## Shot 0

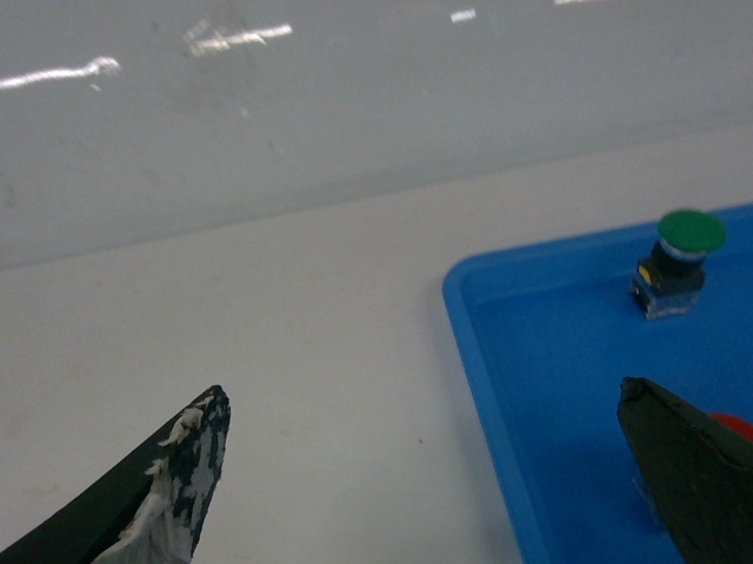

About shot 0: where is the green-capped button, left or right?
right

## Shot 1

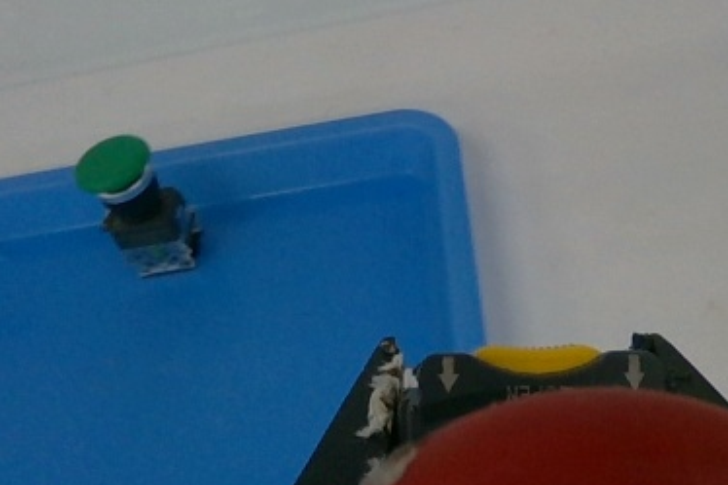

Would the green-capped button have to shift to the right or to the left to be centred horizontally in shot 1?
right

